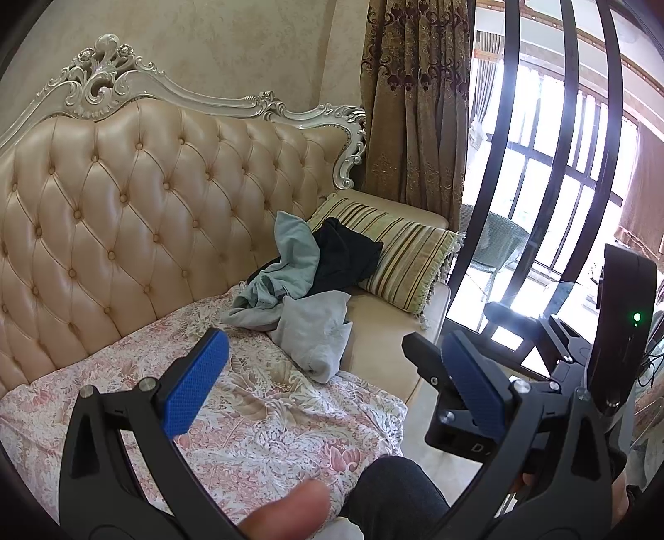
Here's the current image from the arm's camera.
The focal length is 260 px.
1. Which object lies further away from the lens, the point at x=299, y=239 or the point at x=500, y=204?
the point at x=500, y=204
2. Which object lies further away from the lens, the point at x=397, y=146 or the point at x=360, y=259?
the point at x=397, y=146
3. Which object lies further away from the lens, the point at x=161, y=200 or the point at x=437, y=139?
the point at x=437, y=139
4. How far apart are the point at x=299, y=239 and the point at x=500, y=204 in real space, point to point? Roughly is fine.
103 cm
5. How far away does the point at x=146, y=381 sit from the point where this was shot? Roughly is fine.
7 cm
